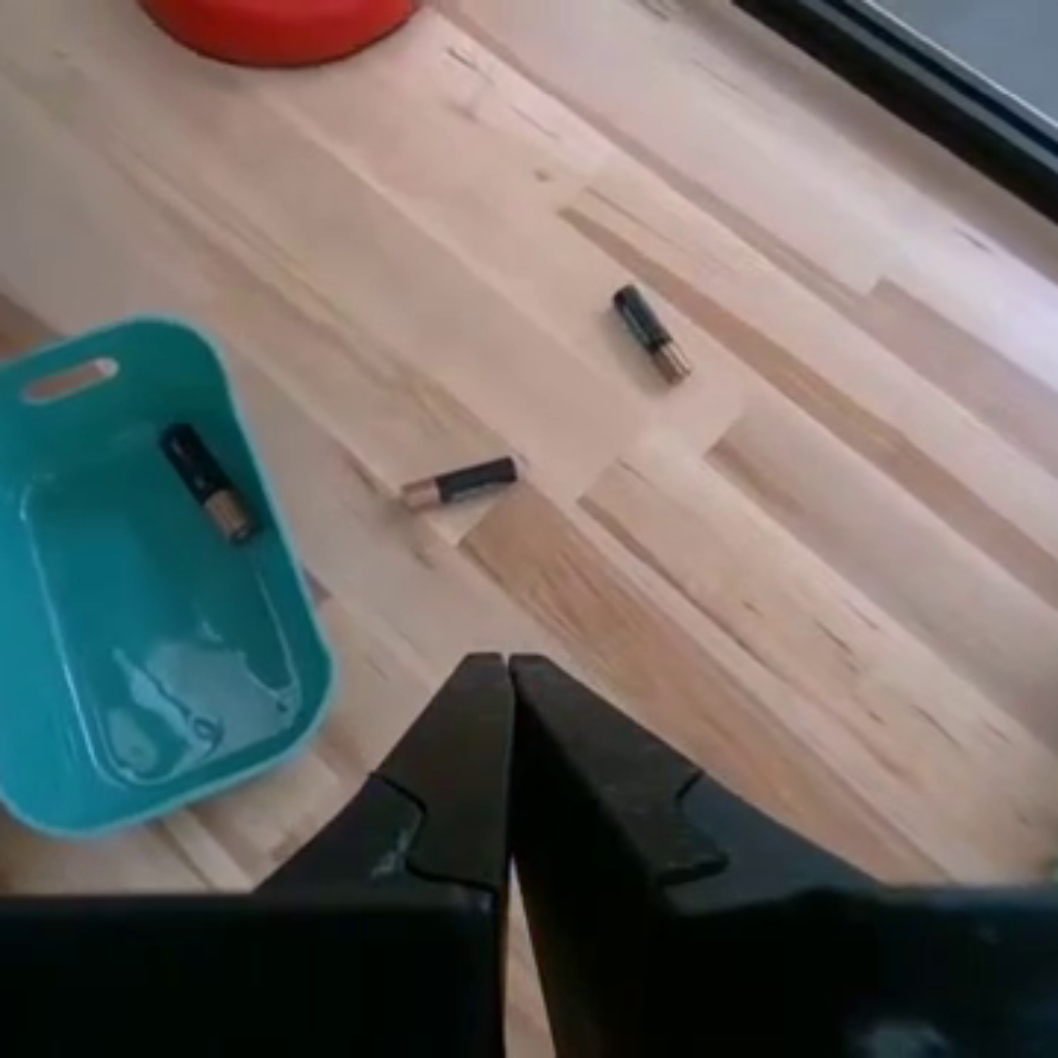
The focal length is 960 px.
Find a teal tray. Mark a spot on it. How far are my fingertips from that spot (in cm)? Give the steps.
Where the fingertips would meet: pixel (517, 697), depth ≈ 10.9 cm
Teal tray: pixel (145, 656), depth ≈ 34.2 cm
Forward = object depth - fingertip depth = 34.2 - 10.9 = 23.3 cm
Right of the fingertips ≈ -11.1 cm
Down from the fingertips ≈ 2.5 cm
Total distance = √(forward² + right² + down²) = √(23.3² + (-11.1)² + 2.5²) = 25.9 cm
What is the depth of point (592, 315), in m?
0.383
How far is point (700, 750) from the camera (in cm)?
33.1
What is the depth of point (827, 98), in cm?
41.3
